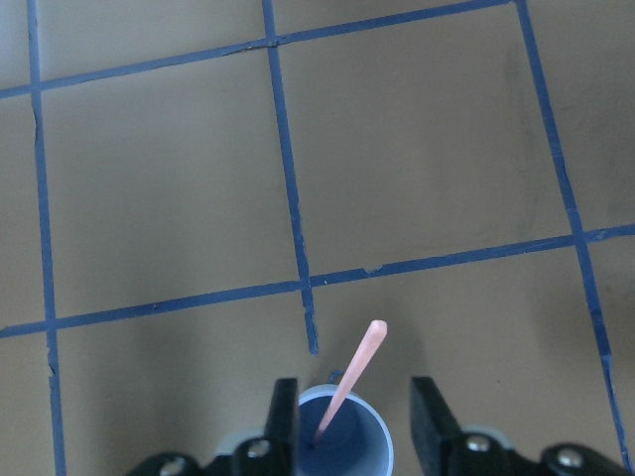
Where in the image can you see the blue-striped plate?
I can't tell, because I don't see any blue-striped plate.

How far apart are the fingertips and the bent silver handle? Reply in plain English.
I can't spot any bent silver handle.

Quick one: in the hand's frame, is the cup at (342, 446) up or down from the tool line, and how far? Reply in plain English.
Just 138 millimeters down.

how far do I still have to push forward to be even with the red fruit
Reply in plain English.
I can't see the red fruit here.

